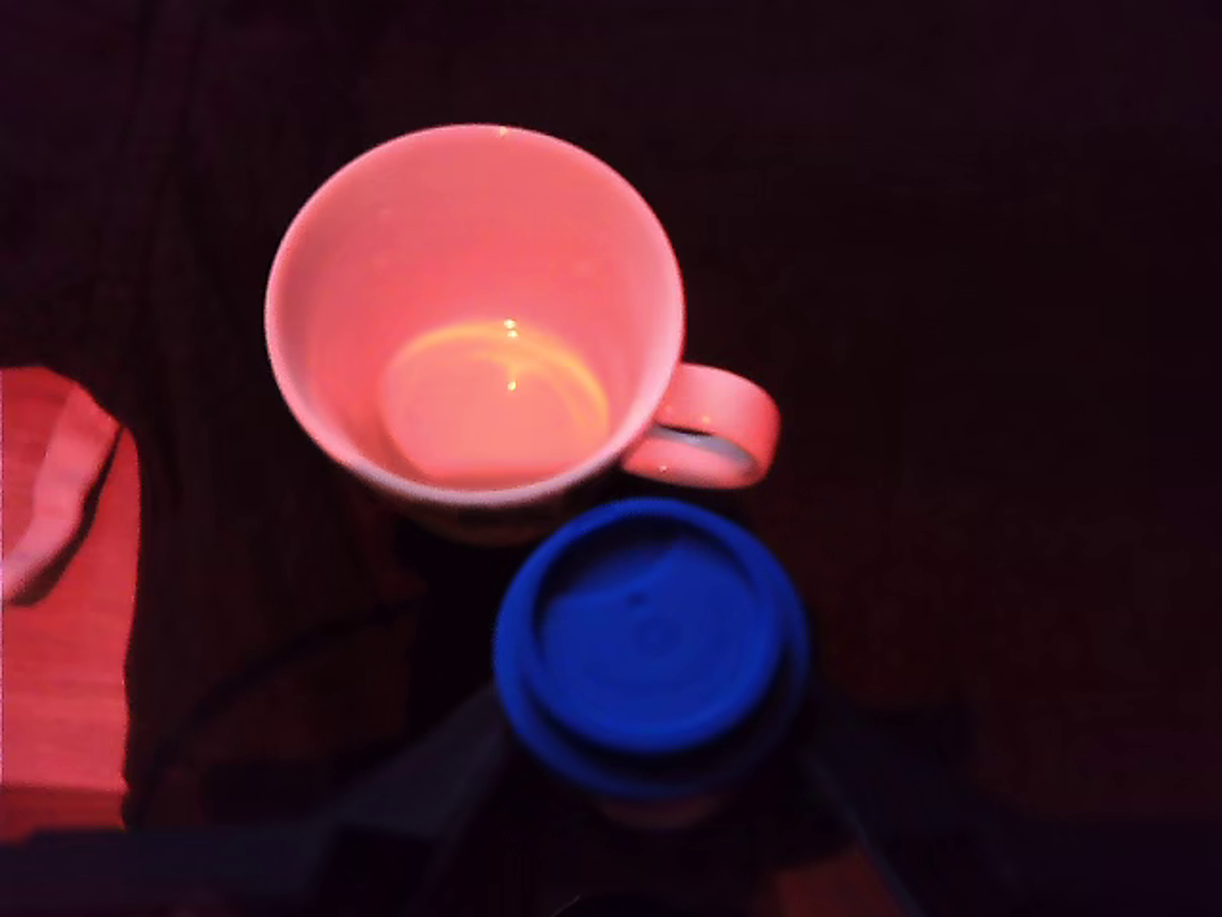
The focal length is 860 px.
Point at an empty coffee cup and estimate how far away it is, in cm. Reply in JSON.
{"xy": [474, 316], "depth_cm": 23.4}
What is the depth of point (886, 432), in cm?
26.3
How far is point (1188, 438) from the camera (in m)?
0.274
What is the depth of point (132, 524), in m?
0.230
